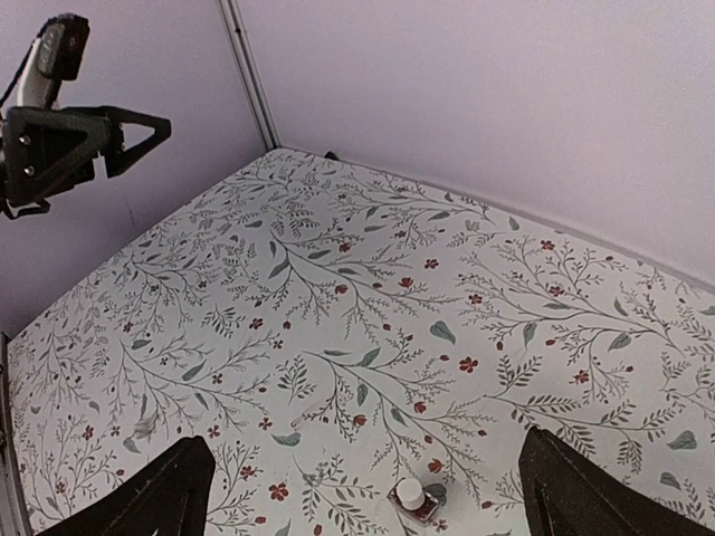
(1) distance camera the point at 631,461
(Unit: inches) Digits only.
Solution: 8.7
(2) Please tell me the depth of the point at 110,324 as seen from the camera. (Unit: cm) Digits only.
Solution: 47.1
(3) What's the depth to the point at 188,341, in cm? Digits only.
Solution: 42.0
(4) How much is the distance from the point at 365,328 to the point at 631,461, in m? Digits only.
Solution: 0.283
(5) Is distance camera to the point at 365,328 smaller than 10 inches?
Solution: No.
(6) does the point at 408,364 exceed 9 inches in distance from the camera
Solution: Yes.
